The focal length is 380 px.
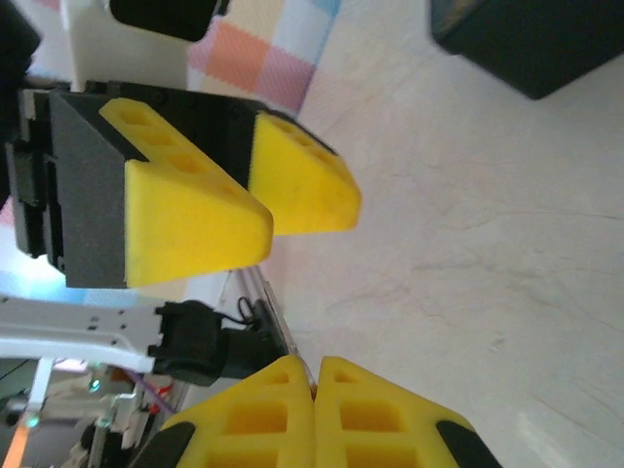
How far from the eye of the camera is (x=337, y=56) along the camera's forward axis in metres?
0.565

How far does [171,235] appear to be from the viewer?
9.8 centimetres

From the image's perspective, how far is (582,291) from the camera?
0.627 feet

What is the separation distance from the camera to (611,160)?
19.4 centimetres

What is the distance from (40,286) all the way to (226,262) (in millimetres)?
707

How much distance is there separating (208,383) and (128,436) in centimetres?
100.3

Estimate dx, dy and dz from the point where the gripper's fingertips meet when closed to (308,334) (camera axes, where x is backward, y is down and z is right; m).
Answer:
(-0.342, 0.078, 0.000)

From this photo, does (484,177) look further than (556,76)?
Yes

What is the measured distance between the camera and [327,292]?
420 mm

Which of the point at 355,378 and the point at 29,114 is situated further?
the point at 29,114

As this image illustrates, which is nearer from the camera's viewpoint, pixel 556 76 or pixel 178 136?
pixel 178 136

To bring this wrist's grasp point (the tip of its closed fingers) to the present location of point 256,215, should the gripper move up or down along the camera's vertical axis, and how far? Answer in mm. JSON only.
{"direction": "up", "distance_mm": 40}

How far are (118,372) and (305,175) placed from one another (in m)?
1.319

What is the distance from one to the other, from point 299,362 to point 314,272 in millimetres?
371

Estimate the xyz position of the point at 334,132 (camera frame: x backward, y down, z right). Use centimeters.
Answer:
(-50.5, -13.6, 3.6)

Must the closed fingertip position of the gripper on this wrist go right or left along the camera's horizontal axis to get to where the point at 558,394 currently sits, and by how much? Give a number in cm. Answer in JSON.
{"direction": "right", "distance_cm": 12.4}

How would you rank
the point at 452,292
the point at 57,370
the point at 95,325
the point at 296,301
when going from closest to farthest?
the point at 452,292
the point at 95,325
the point at 296,301
the point at 57,370

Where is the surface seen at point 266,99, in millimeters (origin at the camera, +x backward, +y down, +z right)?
(-688, -244, -73)

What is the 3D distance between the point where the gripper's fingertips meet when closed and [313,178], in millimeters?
84

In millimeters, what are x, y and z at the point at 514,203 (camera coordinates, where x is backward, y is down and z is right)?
(-239, -20, 130)

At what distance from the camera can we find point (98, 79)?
14.7 centimetres

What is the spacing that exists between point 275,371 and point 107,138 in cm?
7.0

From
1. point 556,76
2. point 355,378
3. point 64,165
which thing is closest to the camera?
point 355,378

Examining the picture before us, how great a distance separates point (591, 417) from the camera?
175 millimetres

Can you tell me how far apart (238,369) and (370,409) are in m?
0.424

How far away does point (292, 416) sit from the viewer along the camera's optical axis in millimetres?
65

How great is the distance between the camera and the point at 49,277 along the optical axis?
0.654 metres
